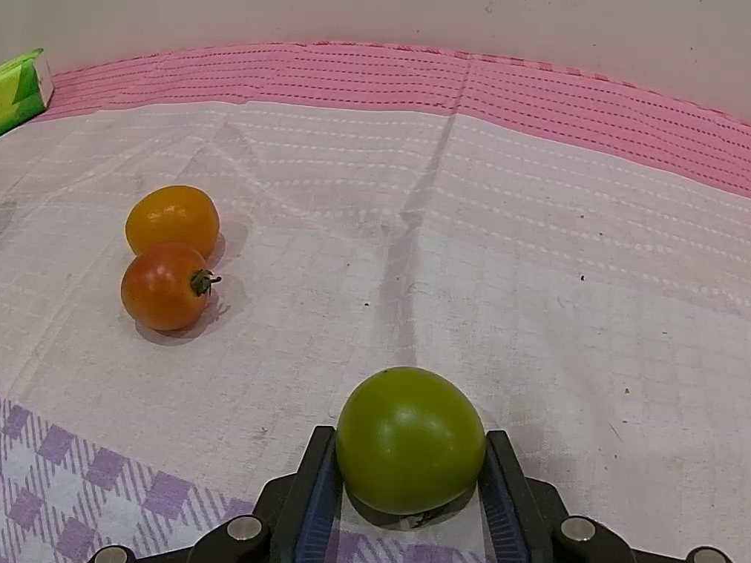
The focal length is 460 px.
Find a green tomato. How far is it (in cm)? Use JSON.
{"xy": [410, 432], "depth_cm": 10.0}
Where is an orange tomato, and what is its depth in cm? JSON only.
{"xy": [174, 214], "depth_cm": 15.5}
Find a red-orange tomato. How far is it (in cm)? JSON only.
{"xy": [166, 285], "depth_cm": 13.7}
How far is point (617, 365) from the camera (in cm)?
15.2
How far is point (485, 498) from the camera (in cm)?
10.7
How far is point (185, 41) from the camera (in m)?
0.378
